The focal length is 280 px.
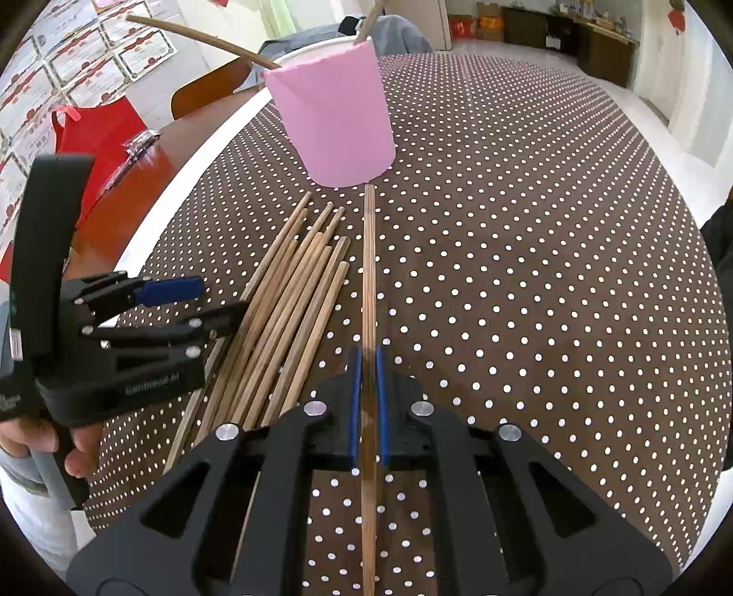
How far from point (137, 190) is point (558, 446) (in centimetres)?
67.1

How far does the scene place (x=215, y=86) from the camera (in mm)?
698

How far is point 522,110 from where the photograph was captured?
9.78 inches

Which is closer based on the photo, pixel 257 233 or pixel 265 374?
pixel 265 374

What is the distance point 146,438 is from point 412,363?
0.682 feet

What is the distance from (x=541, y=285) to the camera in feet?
0.484

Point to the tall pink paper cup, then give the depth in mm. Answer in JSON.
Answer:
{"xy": [337, 114], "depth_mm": 168}

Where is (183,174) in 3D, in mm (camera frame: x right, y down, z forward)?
(-264, -160, 337)

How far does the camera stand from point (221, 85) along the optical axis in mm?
691

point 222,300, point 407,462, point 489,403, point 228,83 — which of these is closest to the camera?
point 407,462

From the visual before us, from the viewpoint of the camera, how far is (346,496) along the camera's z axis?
0.114 metres

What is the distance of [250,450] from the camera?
2.62 inches

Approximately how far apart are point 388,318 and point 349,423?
0.280ft

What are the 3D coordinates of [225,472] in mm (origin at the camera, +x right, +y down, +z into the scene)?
(-34, 48, 53)

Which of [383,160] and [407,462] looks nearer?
[407,462]

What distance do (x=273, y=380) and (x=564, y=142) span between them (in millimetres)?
334

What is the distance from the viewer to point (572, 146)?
20.5 cm

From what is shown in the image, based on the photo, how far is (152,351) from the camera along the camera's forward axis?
0.103 m
